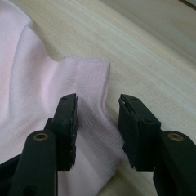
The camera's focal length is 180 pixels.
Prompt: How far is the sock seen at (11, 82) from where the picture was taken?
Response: The depth of the sock seen at (11, 82) is 103 mm.

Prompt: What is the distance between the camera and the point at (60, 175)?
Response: Relative to the camera, the point at (60, 175) sits at a depth of 95 mm.

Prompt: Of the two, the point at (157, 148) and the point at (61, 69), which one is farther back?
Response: Given the point at (157, 148) and the point at (61, 69), the farther one from the lens is the point at (61, 69).

